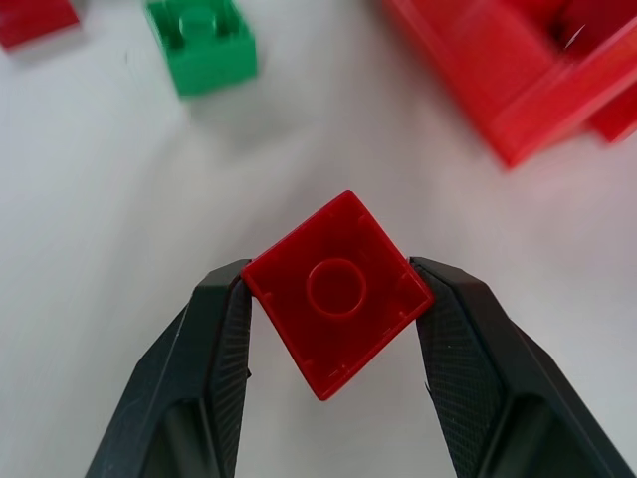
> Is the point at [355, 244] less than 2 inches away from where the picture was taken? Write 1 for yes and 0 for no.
0
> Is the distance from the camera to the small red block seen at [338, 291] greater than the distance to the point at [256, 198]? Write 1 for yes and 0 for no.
0
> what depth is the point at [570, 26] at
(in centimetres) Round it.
14 centimetres
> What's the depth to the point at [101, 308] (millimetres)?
128 millimetres
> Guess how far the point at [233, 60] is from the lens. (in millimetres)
150 millimetres
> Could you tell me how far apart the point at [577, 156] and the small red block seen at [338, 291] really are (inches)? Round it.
5 inches
